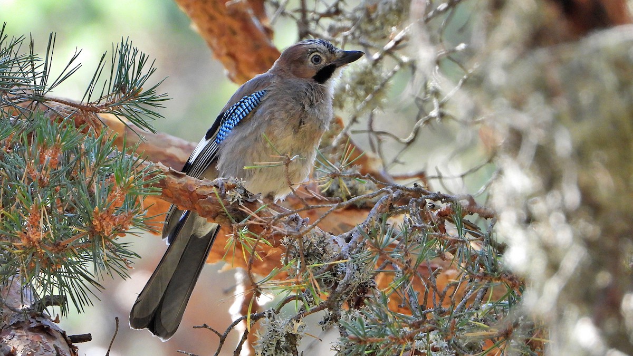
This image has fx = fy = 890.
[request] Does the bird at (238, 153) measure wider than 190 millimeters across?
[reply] No.
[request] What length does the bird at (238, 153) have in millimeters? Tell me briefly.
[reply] The actual length of the bird at (238, 153) is close to 330 millimeters.
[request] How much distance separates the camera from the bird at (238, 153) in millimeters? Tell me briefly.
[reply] Along the camera's viewing axis, the bird at (238, 153) is 841 millimeters out.
